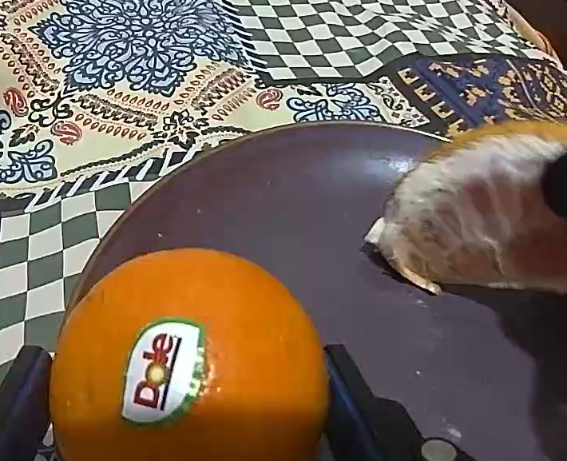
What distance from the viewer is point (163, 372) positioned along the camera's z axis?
0.082 metres

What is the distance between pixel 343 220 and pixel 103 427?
0.122 m

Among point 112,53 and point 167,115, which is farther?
point 112,53

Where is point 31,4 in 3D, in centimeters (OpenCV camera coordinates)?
(-14.7, -13.9, 24.5)

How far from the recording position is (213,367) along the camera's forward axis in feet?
0.277

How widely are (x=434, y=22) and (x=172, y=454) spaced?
0.360 metres

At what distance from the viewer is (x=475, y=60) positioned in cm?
29.6

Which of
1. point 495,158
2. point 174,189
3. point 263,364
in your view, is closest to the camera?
point 263,364

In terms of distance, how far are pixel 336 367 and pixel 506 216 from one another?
0.231ft

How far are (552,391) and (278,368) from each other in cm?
11.6

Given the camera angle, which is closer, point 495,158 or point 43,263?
point 495,158

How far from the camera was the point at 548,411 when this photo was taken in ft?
0.470

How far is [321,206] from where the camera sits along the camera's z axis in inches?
7.18

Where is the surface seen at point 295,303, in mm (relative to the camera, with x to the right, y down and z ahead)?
(3, 16, 107)

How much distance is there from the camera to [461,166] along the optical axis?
143 millimetres

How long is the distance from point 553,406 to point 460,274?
0.193 feet

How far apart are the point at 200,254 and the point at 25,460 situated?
0.189 feet

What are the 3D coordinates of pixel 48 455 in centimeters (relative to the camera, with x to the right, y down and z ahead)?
(-6.4, 6.5, 11.7)

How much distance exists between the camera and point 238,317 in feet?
0.304

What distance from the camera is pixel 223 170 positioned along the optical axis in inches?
6.89

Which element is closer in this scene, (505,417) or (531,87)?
(505,417)

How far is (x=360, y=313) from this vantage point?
0.165 m

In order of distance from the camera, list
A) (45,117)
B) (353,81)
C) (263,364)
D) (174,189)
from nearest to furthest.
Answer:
(263,364) → (174,189) → (45,117) → (353,81)
